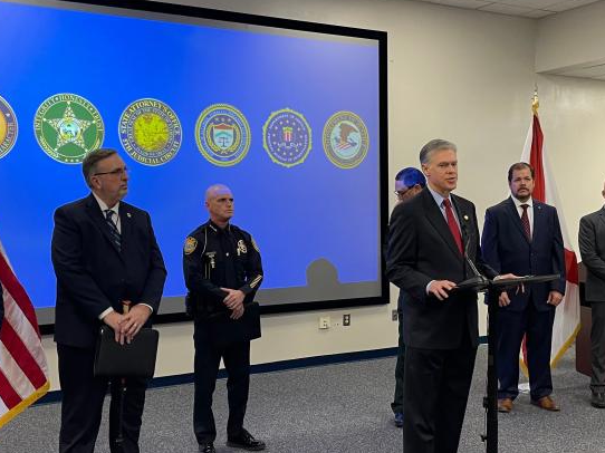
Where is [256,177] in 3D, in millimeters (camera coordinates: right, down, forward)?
(-363, -383, 6245)

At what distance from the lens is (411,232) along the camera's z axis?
3.25m

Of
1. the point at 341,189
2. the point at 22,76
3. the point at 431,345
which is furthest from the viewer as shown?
the point at 341,189

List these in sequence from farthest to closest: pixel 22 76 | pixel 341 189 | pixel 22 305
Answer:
pixel 341 189, pixel 22 76, pixel 22 305

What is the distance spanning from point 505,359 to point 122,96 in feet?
10.8

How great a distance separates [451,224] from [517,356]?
2220 mm

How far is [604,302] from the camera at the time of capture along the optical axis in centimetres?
528

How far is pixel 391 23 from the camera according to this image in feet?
22.8

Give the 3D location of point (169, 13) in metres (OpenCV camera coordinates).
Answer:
(-0.98, -1.57, 5.93)

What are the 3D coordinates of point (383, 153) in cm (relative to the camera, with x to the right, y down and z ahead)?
(71, -64, 683)

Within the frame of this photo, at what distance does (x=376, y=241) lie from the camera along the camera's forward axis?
681 cm

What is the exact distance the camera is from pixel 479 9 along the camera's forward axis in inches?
291

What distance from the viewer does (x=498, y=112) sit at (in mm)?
7599

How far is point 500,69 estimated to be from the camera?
24.9 feet

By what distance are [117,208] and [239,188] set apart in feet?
8.46

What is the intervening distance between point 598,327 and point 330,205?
2398 mm

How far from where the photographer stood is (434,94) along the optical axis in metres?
7.19

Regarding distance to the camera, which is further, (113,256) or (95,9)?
(95,9)

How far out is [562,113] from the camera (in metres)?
8.20

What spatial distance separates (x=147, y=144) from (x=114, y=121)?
0.94 feet

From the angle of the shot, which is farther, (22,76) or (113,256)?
(22,76)

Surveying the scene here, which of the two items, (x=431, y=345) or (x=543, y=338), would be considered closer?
(x=431, y=345)

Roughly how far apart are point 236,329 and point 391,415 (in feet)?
4.62
